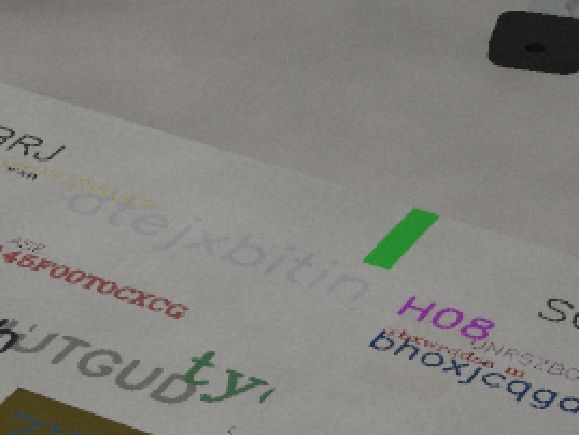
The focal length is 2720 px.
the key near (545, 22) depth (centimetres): 55.3
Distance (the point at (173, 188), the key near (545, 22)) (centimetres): 13.6
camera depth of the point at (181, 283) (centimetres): 41.7
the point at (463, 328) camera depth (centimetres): 40.9
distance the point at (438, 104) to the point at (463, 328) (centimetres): 12.6
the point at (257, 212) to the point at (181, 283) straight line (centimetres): 2.4
